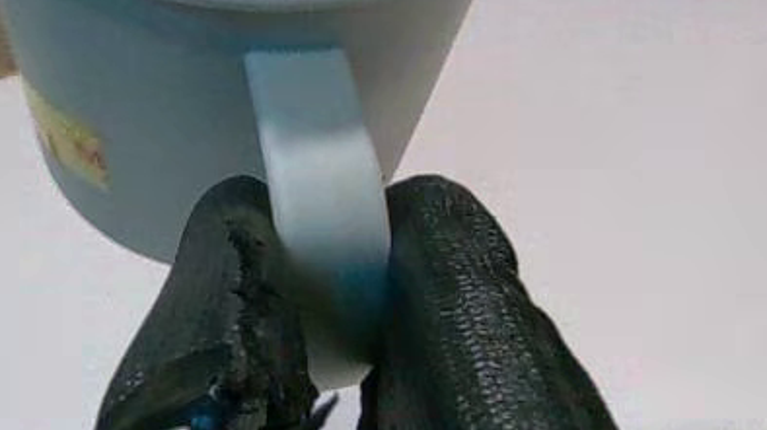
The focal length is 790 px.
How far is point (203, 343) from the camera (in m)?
0.064
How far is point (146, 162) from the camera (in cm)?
12.0
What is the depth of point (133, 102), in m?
0.108
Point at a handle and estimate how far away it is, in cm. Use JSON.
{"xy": [328, 187], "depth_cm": 8.1}
